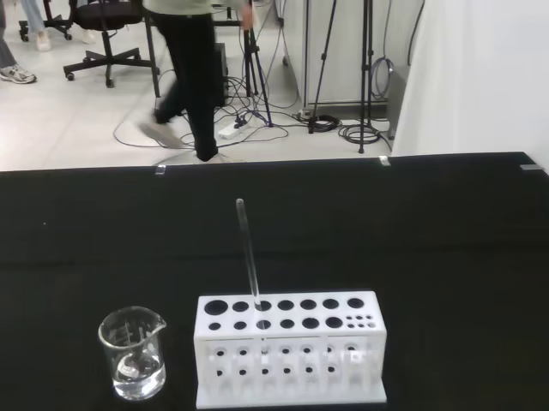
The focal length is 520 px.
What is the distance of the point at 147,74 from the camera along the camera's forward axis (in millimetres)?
3849

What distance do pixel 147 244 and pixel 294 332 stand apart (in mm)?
397

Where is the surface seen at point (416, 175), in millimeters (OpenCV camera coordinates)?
(297, -67, 1120)

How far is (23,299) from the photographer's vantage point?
2.633ft

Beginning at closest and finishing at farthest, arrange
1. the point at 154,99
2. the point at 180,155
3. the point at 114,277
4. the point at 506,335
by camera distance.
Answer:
the point at 506,335 < the point at 114,277 < the point at 180,155 < the point at 154,99

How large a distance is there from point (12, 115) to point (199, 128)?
143.9cm

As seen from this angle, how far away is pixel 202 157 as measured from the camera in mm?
2619

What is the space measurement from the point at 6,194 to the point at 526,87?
3.811ft

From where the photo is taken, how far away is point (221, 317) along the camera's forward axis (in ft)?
2.106

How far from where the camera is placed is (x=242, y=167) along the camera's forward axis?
115.7 cm

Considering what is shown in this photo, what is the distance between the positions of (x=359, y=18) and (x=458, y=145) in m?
1.453

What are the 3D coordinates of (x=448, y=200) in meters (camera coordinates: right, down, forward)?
(0.335, -0.011, 1.030)

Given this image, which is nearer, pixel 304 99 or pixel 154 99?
pixel 304 99

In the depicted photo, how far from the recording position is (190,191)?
3.511 ft

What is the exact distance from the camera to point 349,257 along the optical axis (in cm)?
88.1

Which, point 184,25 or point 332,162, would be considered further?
point 184,25

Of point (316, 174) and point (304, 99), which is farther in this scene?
point (304, 99)

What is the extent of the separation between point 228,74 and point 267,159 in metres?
1.193

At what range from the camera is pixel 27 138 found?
115.59 inches

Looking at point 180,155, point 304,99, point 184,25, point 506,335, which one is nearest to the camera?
point 506,335

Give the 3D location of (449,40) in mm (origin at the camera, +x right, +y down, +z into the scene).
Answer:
(528, -509, 1616)

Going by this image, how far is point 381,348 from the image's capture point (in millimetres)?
630

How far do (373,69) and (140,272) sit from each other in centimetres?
241.4
